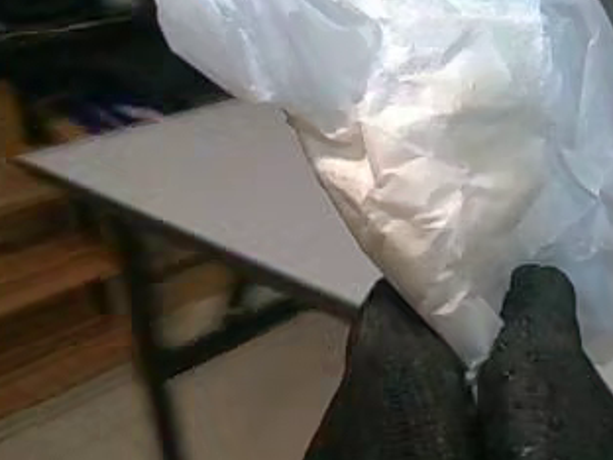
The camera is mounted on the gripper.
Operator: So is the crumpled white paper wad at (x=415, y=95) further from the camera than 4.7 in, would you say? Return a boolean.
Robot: false
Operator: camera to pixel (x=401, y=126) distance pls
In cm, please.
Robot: 8.8 cm
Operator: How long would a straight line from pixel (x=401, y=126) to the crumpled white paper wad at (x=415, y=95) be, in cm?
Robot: 0.4 cm
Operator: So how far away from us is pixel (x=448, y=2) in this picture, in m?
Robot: 0.092 m
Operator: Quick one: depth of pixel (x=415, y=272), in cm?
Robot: 8.5 cm
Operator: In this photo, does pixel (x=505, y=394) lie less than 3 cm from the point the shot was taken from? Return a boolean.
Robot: false
